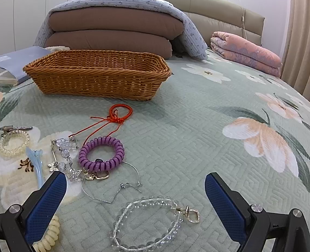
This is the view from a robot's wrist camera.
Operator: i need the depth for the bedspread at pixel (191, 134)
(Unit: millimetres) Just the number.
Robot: 246
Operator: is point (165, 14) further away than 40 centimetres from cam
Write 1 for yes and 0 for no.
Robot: 1
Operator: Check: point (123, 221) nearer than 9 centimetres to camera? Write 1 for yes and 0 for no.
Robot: 0
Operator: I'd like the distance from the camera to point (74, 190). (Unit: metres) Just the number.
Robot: 0.140
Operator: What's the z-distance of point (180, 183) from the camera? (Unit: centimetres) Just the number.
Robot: 17.0
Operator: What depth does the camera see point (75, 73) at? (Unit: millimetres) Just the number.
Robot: 237
